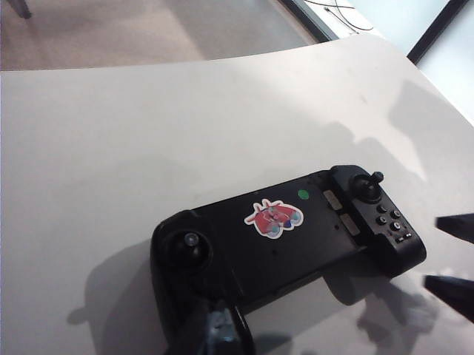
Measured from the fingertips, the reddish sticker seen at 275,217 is 17.9cm away.
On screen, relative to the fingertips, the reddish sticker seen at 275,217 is higher.
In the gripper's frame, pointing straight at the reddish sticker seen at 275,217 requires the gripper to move down.
